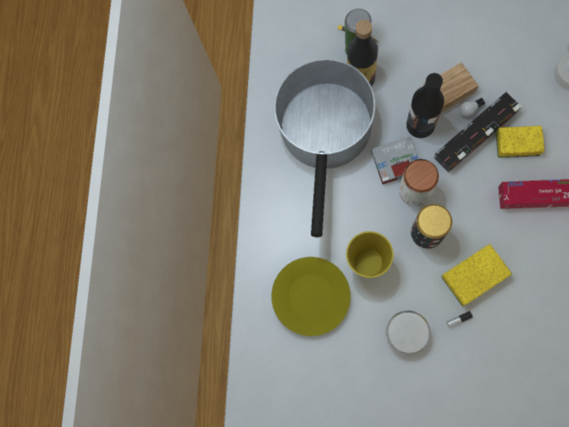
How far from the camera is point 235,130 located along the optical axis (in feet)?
7.504

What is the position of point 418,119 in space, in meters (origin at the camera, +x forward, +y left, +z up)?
(1.356, -0.262, 0.183)

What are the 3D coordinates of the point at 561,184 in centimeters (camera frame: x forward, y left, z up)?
(136.7, -54.4, 5.7)

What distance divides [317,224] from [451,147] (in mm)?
338

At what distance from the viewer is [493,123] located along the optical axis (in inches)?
55.39

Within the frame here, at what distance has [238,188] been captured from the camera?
2.243m

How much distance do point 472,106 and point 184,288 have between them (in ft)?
3.000

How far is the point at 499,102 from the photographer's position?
141.5 centimetres

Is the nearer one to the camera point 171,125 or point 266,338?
point 266,338

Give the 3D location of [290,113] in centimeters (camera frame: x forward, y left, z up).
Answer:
(148.6, -1.3, 21.6)

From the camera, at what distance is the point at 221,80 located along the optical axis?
7.646 feet

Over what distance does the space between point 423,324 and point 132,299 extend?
1.961 feet

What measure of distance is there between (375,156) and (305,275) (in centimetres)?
28.5

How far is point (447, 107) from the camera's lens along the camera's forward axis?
4.739 feet

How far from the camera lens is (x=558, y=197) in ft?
4.469

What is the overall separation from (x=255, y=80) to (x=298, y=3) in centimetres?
20.3

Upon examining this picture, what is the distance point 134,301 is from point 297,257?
359mm

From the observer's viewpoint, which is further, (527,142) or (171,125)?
(171,125)

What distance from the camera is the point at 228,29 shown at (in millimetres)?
2369

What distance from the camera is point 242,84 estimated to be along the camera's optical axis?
232.0cm
